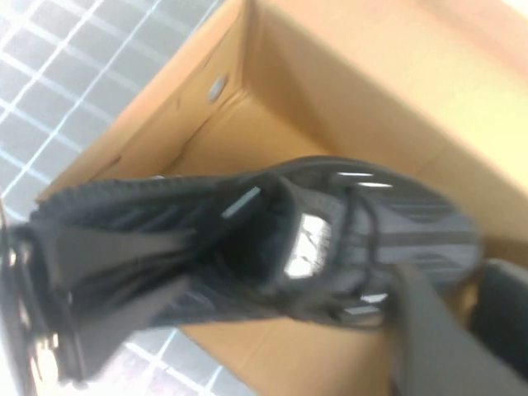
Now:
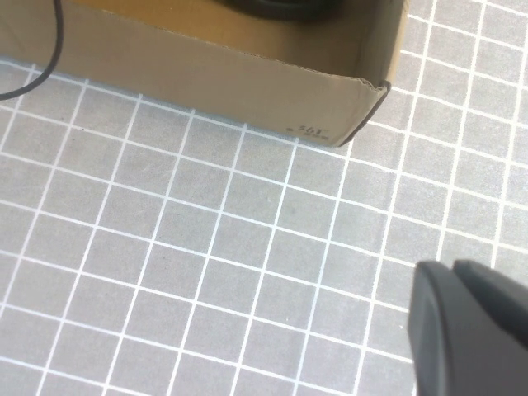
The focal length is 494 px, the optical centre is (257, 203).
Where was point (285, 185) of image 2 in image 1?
out of view
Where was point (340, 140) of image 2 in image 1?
out of view
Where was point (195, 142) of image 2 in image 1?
out of view
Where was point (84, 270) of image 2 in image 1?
out of view
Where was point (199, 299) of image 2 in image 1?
out of view
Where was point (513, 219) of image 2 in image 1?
out of view
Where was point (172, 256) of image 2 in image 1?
out of view
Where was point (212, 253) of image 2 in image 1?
out of view
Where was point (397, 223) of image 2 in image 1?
out of view
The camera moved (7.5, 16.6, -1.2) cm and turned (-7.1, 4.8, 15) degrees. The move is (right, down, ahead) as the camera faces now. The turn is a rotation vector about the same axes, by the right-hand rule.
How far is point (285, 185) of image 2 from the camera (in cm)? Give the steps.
In image 1: out of view, so can't triangulate
Depth ~ 43.5 cm
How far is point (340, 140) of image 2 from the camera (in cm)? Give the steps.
In image 1: out of view, so can't triangulate
Depth ~ 42.3 cm
